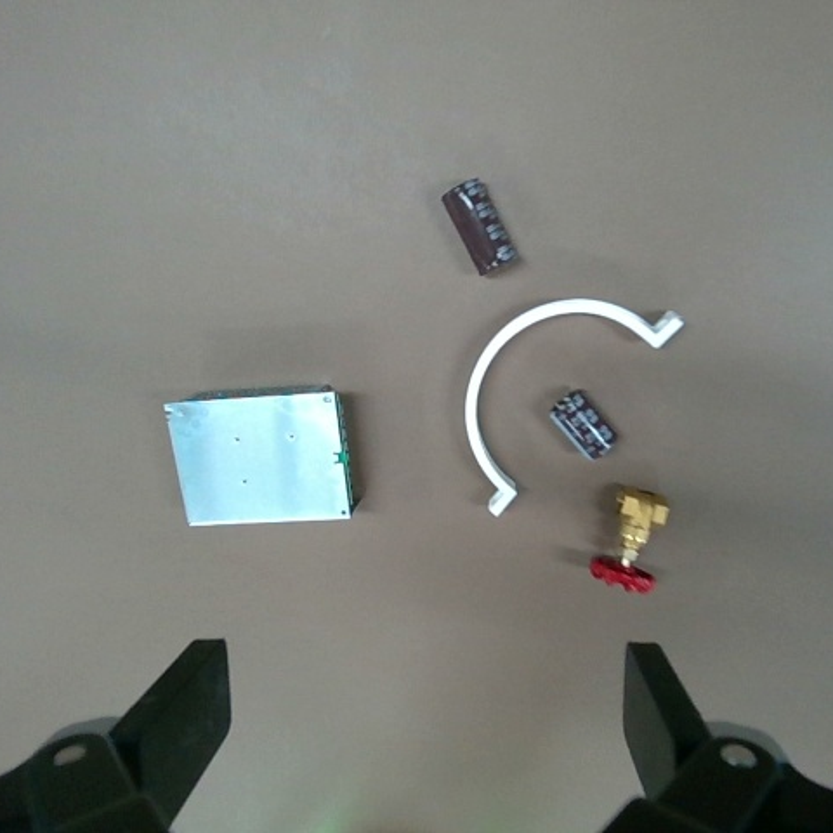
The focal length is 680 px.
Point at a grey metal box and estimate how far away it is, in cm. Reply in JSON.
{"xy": [261, 455], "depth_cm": 50.1}
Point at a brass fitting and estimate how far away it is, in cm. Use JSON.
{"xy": [642, 511], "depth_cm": 50.6}
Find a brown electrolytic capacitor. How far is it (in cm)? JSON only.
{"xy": [472, 212], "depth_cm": 45.7}
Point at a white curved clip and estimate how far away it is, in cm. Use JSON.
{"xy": [669, 325], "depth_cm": 47.3}
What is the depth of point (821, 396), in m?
0.499
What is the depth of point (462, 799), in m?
0.613
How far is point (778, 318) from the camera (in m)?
0.487
